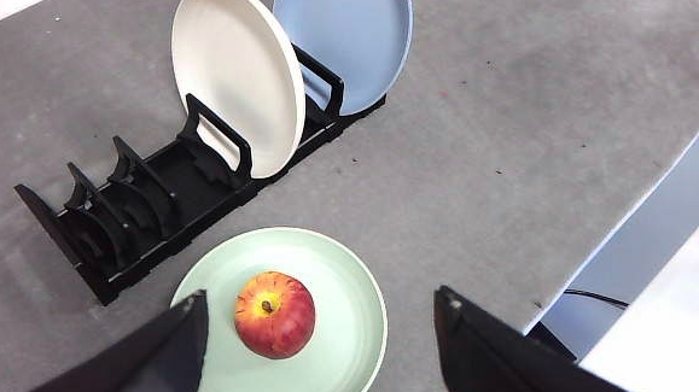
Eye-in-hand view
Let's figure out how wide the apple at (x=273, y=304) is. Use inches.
Maybe 2.7 in.
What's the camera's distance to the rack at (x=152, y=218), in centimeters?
56.9 cm from the camera.
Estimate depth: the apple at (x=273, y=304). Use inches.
Around 18.3 in.
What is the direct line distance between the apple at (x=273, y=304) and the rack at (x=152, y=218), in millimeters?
Around 183 mm, point to point.
